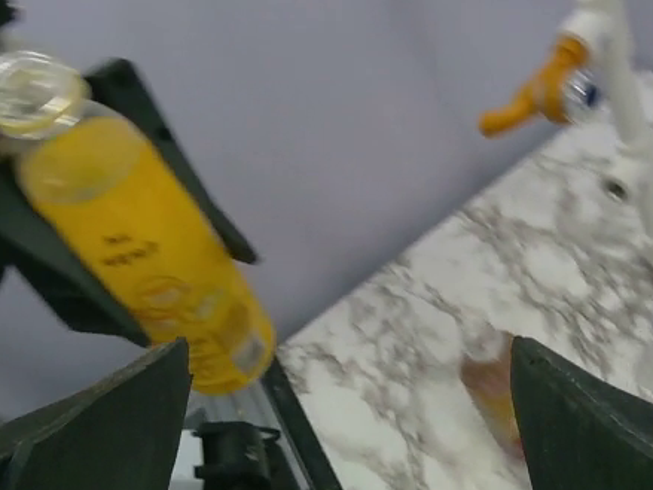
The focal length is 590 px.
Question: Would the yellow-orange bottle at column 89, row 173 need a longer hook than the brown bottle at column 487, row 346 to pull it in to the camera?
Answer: no

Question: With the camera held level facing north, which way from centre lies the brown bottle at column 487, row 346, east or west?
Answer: east

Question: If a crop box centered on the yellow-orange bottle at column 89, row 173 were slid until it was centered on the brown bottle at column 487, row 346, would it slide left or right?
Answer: right

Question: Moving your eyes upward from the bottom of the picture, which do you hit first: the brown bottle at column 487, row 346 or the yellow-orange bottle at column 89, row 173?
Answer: the brown bottle

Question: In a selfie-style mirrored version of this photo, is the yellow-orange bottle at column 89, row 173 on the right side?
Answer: yes

